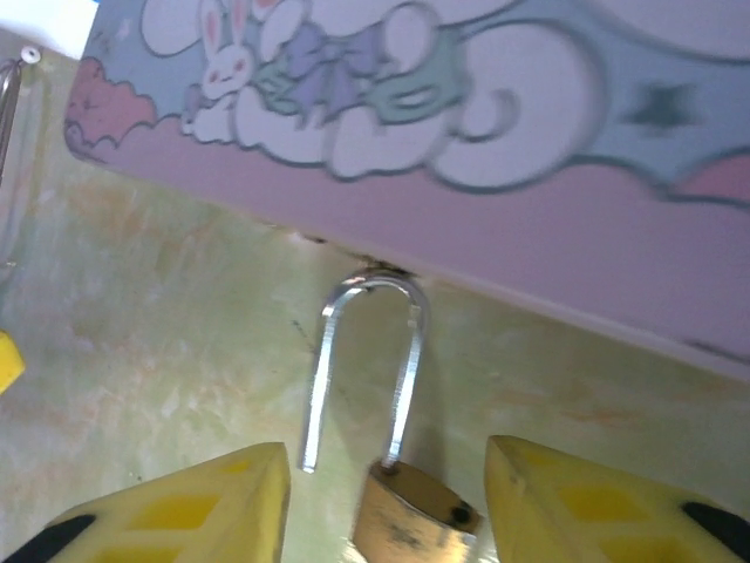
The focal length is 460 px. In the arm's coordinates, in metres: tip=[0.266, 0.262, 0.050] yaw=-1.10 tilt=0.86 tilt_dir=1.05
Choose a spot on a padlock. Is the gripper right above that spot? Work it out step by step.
Padlock: pixel (413, 521)
Where the gripper would land: (463, 443)
Offset right in the picture ≈ -0.006 m
Offset up in the picture ≈ -0.016 m
Picture right, in the arm's axes = (cos(yaw), sin(yaw)) = (cos(-1.10), sin(-1.10)) = (0.454, -0.891)
Picture up, in the arm's axes = (-sin(yaw), cos(yaw)) = (0.891, 0.454)
Move = offset right × picture right + offset up × picture up = -0.006 × (0.454, -0.891) + (-0.016) × (0.891, 0.454) = (-0.017, -0.002) m
New position = tip + move = (0.266, 0.262) + (-0.017, -0.002) = (0.249, 0.260) m
Length of the move = √((-0.017)² + (-0.002)²) = 0.017 m
Lined up (within 0.02 m)? 0.017 < 0.02, so yes
